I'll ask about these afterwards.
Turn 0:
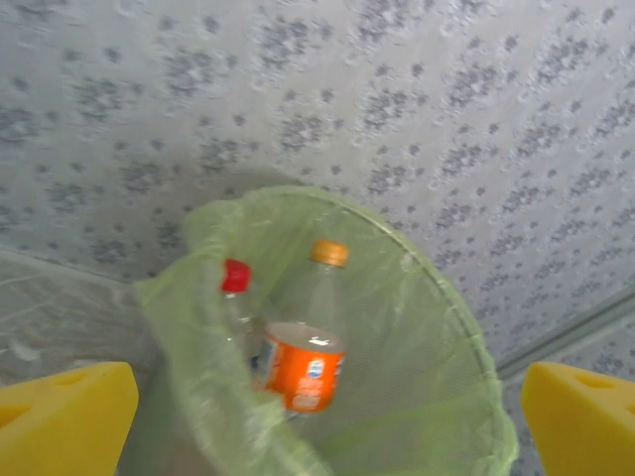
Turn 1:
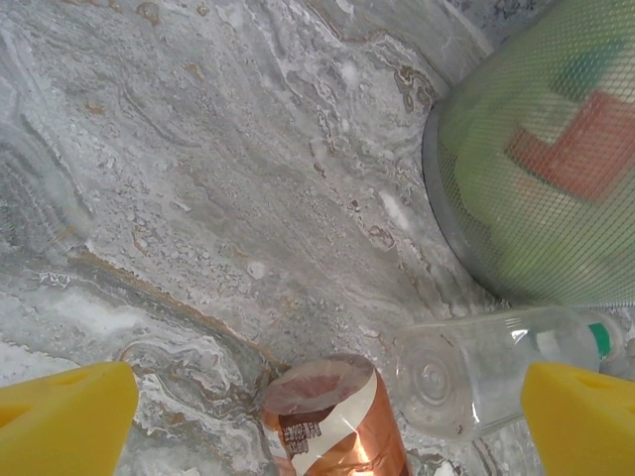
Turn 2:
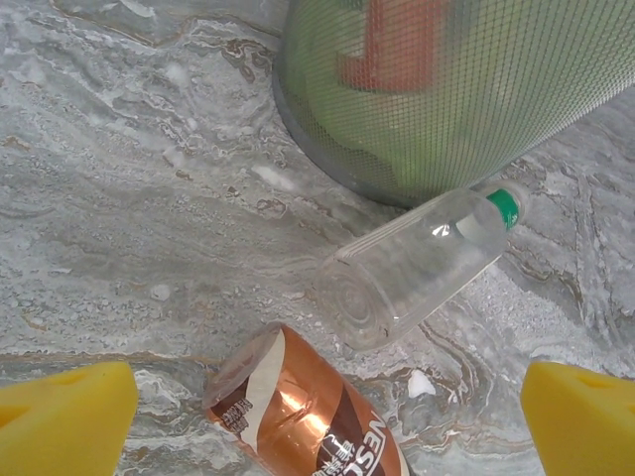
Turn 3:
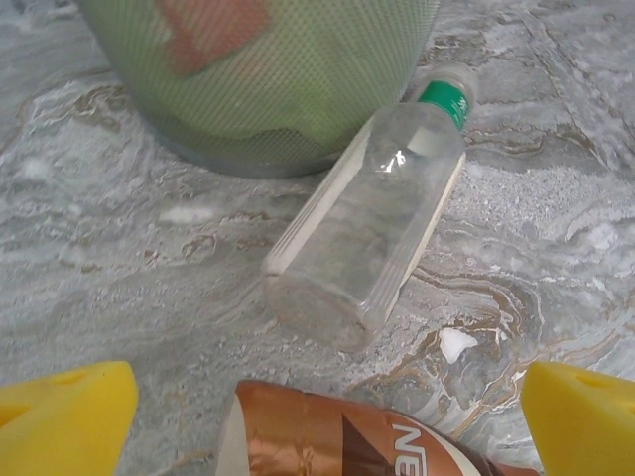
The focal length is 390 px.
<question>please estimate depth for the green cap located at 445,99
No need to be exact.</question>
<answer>Roughly 0.24 meters</answer>
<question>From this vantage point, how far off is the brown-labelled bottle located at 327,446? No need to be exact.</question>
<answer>Roughly 0.14 meters</answer>
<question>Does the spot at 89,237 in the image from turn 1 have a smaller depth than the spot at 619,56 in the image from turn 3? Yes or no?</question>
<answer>Yes</answer>
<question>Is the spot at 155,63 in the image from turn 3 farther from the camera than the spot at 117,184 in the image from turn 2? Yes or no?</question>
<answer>No</answer>
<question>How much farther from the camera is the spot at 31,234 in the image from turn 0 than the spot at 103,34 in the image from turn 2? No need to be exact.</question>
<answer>0.16 meters</answer>
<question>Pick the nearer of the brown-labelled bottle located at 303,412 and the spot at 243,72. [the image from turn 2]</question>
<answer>The brown-labelled bottle located at 303,412</answer>
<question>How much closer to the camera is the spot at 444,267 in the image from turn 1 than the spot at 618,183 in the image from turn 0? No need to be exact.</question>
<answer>0.20 meters</answer>
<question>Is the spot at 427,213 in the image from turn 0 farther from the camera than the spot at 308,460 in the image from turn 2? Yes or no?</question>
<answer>Yes</answer>
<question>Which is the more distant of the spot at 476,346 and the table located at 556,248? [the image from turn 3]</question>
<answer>The table located at 556,248</answer>
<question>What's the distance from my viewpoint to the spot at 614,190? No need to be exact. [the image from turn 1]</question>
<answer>Roughly 0.20 meters</answer>
